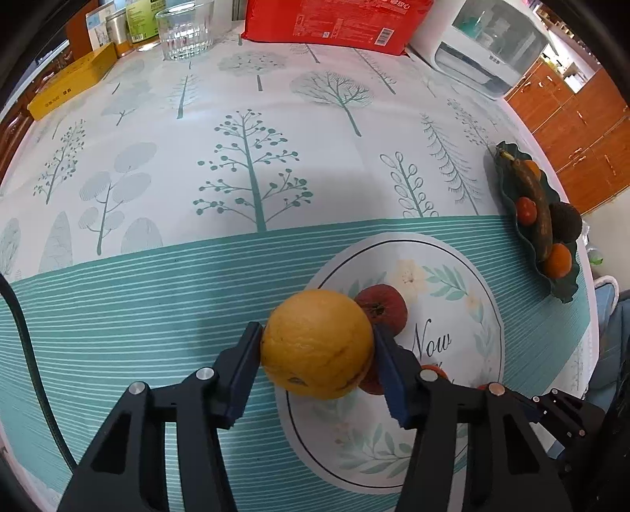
Prompt: Do you know how wide the orange is (cm)?
Response: About 5.0 centimetres.

